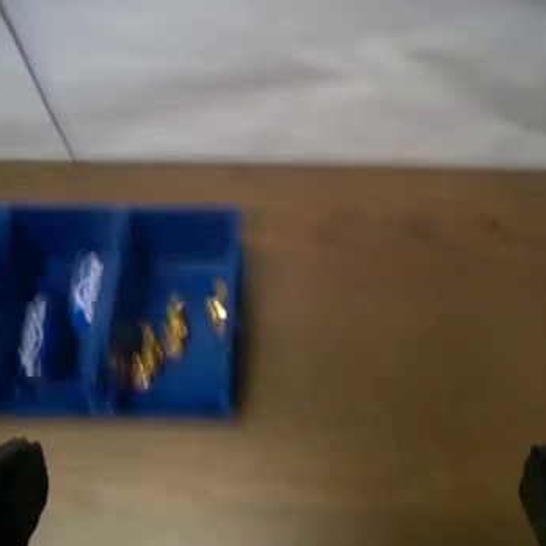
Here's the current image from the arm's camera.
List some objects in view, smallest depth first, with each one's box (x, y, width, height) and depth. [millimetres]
blue wrapped candy: [19, 293, 50, 88]; 407 mm
gold wrapped candy: [132, 323, 31, 68]; 436 mm
blue wrapped candy: [69, 253, 35, 86]; 451 mm
gold wrapped candy: [163, 295, 25, 64]; 453 mm
gold wrapped candy: [206, 278, 22, 58]; 467 mm

